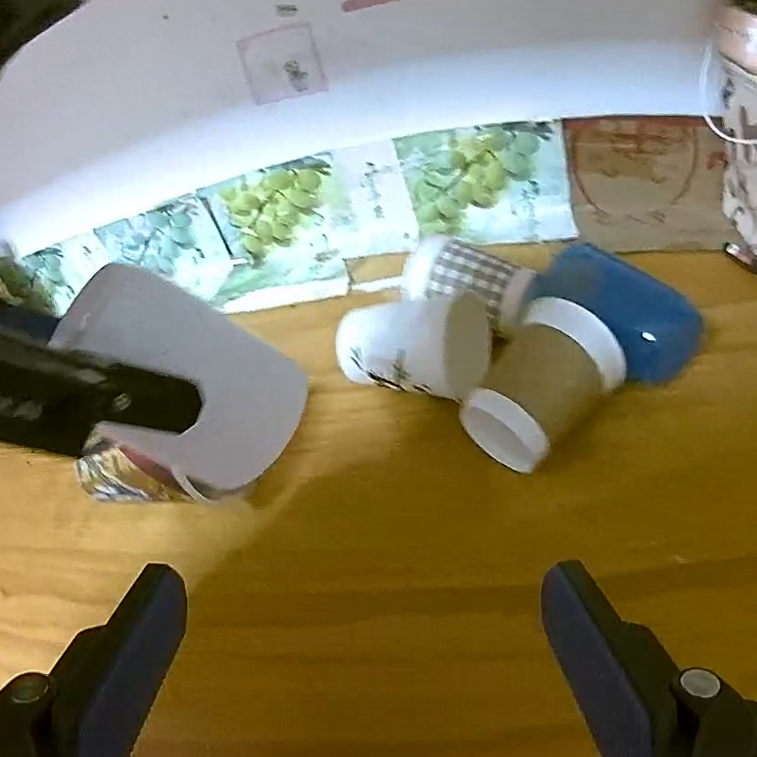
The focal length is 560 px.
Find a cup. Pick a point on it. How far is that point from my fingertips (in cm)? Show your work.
Where the fingertips would meet: at (371, 575), depth: about 12.9 cm
Cup: at (563, 362), depth: about 28.5 cm
Ahead = object depth - fingertip depth = 28.5 - 12.9 = 15.6 cm
Right of the fingertips: about 10.3 cm
Down from the fingertips: about -6.7 cm
Straight-line distance = sqrt(ahead^2 + right^2 + down^2) = sqrt(15.6^2 + 10.3^2 + (-6.7)^2) = 19.9 cm
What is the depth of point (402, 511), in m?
0.318
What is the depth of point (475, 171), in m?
0.480
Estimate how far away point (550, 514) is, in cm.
28.9
